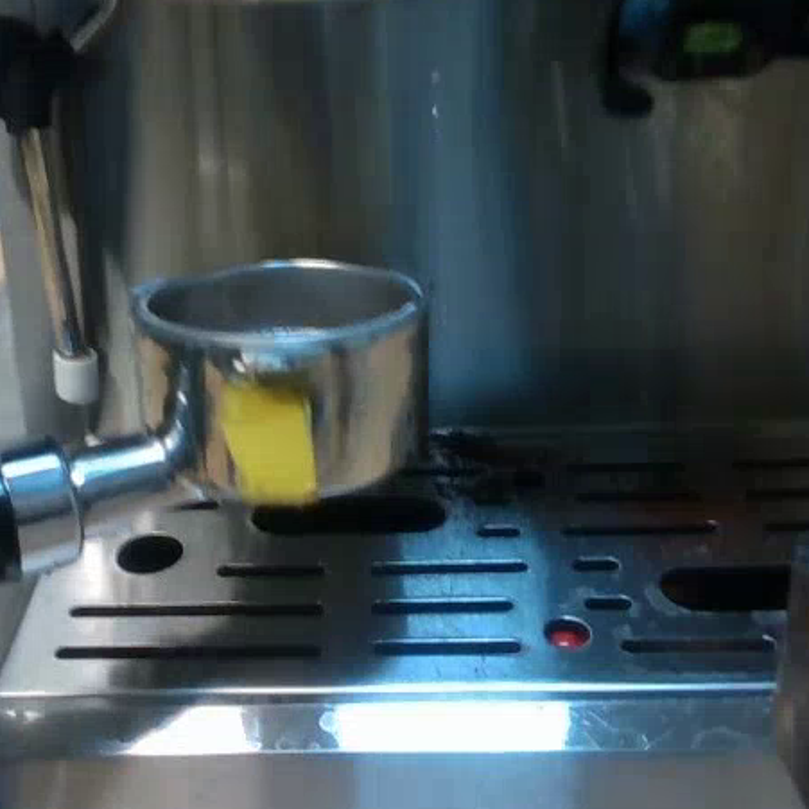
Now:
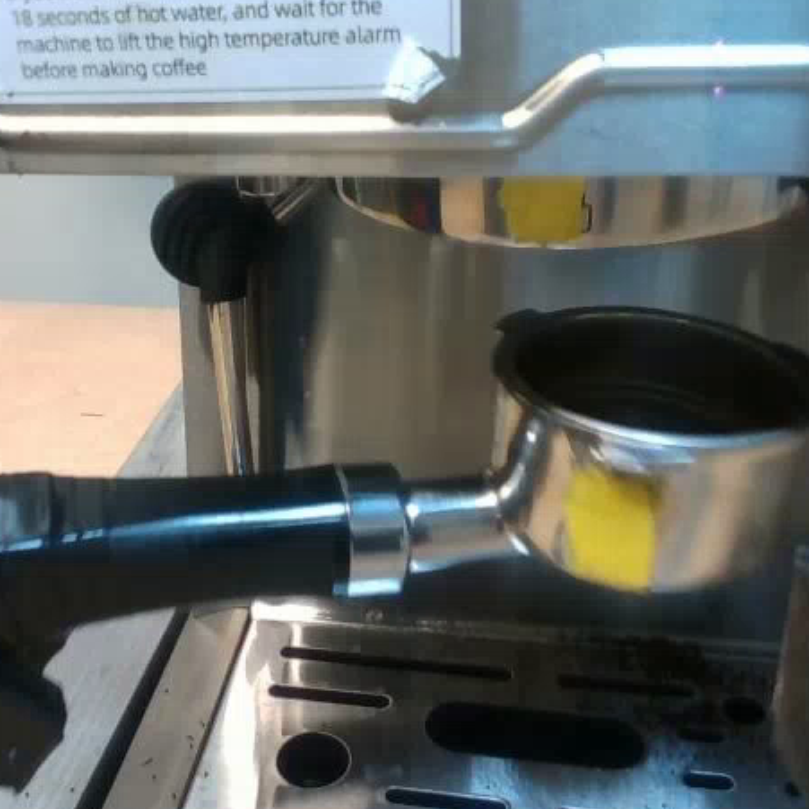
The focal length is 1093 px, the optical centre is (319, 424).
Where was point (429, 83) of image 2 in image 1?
out of view
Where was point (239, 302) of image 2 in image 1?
[47, 129]
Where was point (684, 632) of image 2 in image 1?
[477, 427]
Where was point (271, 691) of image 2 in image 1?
hidden
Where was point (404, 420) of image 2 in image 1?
[213, 245]
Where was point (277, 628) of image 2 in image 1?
hidden
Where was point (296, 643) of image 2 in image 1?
hidden
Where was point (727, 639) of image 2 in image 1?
[514, 429]
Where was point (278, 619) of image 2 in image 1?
hidden
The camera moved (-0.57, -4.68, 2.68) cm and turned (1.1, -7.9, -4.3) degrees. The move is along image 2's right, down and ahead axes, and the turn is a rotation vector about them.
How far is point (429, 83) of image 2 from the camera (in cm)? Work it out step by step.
Same point in image 1: out of view, so can't triangulate
Depth ~ 14.7 cm
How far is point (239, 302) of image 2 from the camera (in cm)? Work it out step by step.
Same point in image 1: (47, 129)
Lens distortion: small
With the camera's turn undone = (47, 129) rotated by (-1.1, 7.9, 4.3) degrees = (225, 144)
Disparity in y = 144 - 302 = -158 px
Pixels from centre = 144 - 424 = -280 px
Depth = (focal length * move down - pixels from centre * move ahead) / disparity = (1093 * (-4.68) - (-280) * 2.68) / (-158) = (-5115.24 - (-750.4)) / (-158) = -4364.84 / (-158) = 27.6 cm
